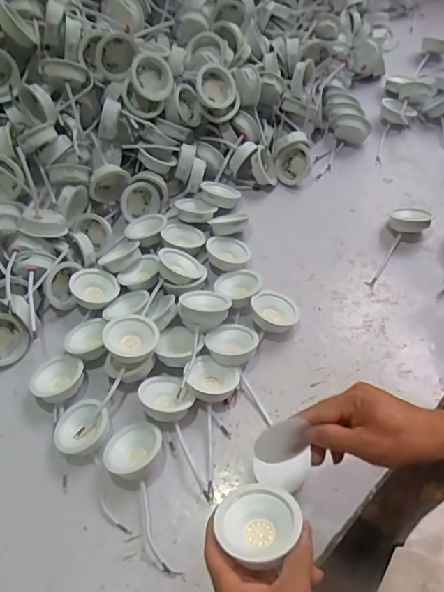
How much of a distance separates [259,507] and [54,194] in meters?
0.570

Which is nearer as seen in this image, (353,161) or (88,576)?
(88,576)

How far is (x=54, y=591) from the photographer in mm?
494

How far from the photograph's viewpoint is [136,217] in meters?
0.799

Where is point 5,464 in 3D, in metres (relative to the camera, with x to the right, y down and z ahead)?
(-0.270, 0.211, 0.566)

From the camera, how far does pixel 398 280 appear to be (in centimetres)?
68.5

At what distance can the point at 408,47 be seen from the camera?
39.73 inches

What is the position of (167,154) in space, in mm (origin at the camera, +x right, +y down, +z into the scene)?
(-94, -246, 786)

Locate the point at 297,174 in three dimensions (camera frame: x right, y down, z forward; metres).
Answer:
(0.135, -0.217, 0.805)

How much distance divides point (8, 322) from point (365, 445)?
0.510 metres

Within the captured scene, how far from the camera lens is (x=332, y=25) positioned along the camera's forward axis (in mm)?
894

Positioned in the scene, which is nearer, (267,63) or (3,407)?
(3,407)

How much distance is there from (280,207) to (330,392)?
0.334 m

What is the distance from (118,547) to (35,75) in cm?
73.4

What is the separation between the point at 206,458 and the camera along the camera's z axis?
557 millimetres

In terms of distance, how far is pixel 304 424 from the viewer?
40.9 cm

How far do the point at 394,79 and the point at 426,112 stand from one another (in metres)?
0.117

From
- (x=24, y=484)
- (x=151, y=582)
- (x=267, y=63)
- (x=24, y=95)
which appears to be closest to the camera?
(x=151, y=582)

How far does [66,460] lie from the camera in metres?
0.564

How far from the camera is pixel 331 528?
50.5 centimetres

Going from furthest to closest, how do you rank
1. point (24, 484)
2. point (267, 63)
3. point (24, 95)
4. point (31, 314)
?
point (267, 63) > point (24, 95) > point (31, 314) > point (24, 484)

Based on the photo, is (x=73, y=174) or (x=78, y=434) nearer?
(x=78, y=434)

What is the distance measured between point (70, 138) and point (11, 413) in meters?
0.430
